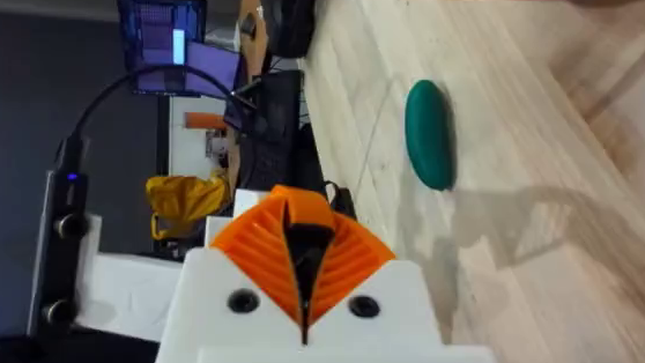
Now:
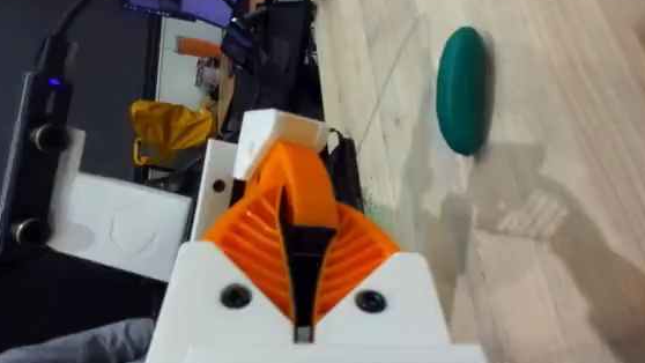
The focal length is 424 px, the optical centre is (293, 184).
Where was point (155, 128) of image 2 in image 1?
[171, 201]
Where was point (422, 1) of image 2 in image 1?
[388, 61]
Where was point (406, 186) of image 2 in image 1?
[398, 225]
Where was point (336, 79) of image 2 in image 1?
[328, 135]
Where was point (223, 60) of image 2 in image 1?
[229, 129]
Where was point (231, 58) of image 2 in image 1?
[236, 127]
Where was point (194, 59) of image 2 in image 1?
[202, 131]
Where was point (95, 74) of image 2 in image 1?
[111, 157]
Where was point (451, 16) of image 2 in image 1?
[413, 72]
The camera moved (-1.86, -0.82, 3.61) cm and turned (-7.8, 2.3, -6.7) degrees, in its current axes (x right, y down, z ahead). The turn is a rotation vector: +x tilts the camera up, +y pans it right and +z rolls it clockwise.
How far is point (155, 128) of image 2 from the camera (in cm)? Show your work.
Match in image 1: (171, 201)
Lens distortion: small
Without the rotation = (171, 201) rotated by (7.8, -2.3, 6.7) degrees = (154, 127)
Parallax in x = 154 − 155 = -1 px, too small to triangulate
Depth ≈ 163.0 cm
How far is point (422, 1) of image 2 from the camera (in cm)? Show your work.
Match in image 1: (388, 61)
Lens distortion: small
Without the rotation = (388, 61) rotated by (7.8, -2.3, 6.7) degrees = (392, 9)
Parallax in x = 392 − 422 = -30 px
Pixels from centre = 392 − 293 = 99 px
Depth = (focal length × move right − pixels from centre × move ahead) / parallax = (424 × (-1.86) − 99 × 3.61) / (-30) = (-788.64 − 357.39) / (-30) = -1146.03 / (-30) = 38.2 cm
